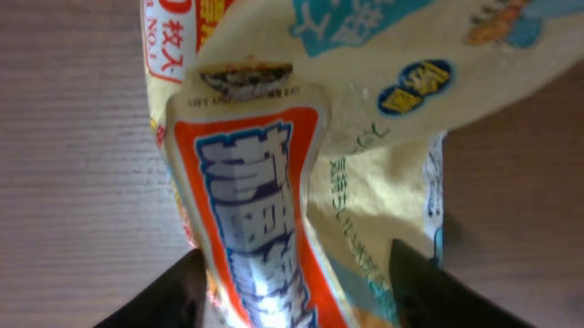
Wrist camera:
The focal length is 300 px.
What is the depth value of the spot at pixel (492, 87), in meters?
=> 0.068 m.
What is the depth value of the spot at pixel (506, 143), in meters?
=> 0.136 m.
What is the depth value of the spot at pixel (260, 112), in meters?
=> 0.066 m.
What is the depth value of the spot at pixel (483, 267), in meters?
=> 0.171 m.
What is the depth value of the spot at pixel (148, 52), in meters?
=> 0.080 m.
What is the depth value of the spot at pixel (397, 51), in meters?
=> 0.059 m.
